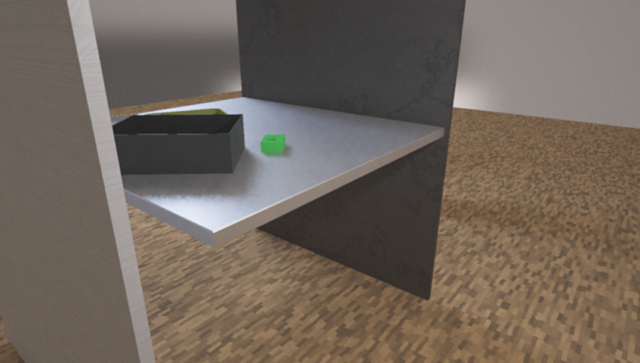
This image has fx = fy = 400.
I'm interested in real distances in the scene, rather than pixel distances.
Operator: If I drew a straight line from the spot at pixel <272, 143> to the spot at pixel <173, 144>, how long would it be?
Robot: 24.9 centimeters
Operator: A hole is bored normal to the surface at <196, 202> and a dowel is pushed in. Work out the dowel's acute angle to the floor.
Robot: 90 deg
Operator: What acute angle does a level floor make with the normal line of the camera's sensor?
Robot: 21 deg
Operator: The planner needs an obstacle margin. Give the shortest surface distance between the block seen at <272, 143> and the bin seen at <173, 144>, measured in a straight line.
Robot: 4.6 centimeters
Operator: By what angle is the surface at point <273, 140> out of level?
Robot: 5 deg
